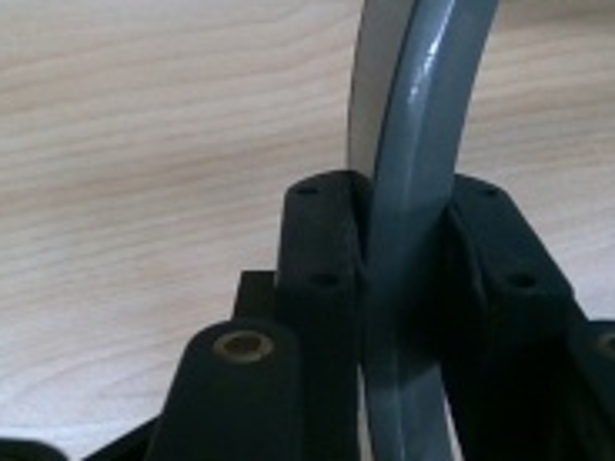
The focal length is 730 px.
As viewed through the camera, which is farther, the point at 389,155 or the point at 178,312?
the point at 178,312

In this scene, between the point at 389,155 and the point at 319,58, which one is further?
the point at 319,58

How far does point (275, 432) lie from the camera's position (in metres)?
0.061

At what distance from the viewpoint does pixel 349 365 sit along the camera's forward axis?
0.258 feet

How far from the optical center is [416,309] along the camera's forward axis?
0.300 feet

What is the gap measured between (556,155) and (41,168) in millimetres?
207

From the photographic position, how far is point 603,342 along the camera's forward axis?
7.3 cm

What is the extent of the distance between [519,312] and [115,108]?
22.0 centimetres

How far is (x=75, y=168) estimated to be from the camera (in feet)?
0.872

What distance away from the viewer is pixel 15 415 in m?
0.271

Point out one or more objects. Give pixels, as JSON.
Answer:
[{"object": "grey ring", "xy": [409, 128]}]

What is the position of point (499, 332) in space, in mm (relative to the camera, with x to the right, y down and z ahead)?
(20, 10, 75)

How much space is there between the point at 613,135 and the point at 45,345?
248 millimetres

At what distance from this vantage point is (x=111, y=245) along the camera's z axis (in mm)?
272

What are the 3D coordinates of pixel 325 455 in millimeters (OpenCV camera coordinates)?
(2, 24, 80)

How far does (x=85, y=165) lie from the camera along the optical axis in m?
0.266

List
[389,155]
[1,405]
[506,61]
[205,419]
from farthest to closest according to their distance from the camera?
[506,61] → [1,405] → [389,155] → [205,419]
